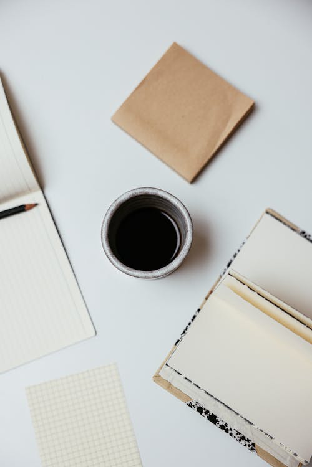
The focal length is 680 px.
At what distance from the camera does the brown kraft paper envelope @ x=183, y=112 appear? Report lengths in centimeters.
around 76.1cm
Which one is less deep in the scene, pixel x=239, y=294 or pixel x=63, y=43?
pixel x=239, y=294
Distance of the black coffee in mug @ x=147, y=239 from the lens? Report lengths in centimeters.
around 73.8cm
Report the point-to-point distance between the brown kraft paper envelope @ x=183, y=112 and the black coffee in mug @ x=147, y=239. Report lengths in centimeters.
around 15.0cm
